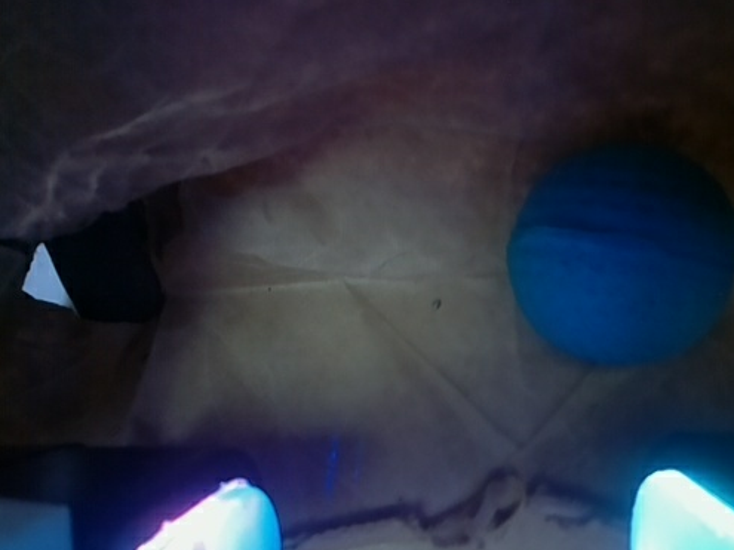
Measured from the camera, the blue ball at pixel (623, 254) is 7.8 cm away.
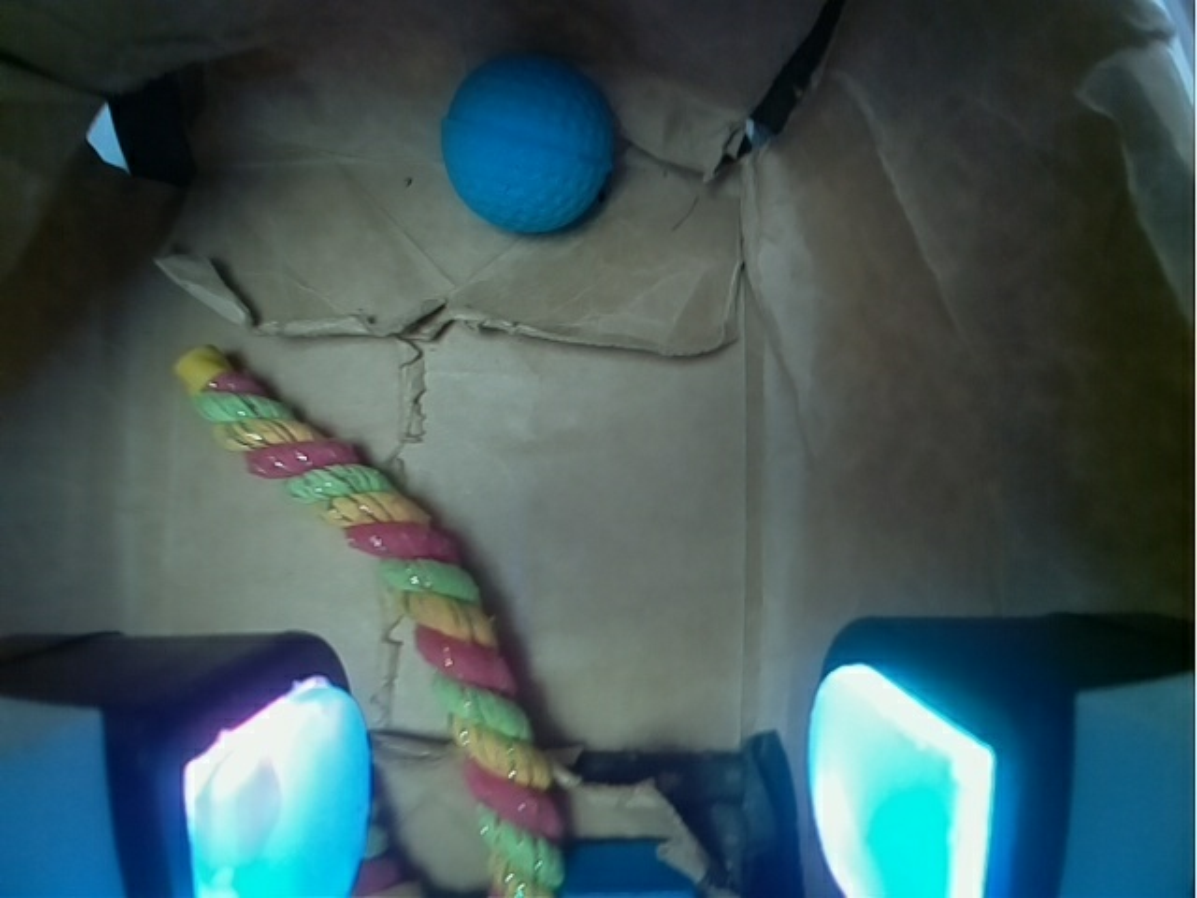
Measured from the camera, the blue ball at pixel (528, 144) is 13.6 cm away.
